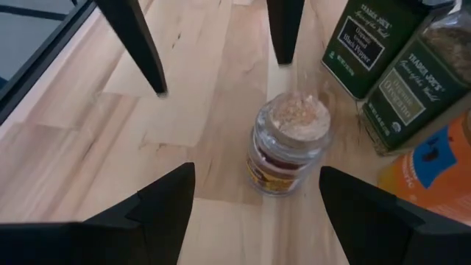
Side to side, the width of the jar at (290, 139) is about four centimetres.
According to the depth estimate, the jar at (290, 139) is eleven centimetres from the camera.
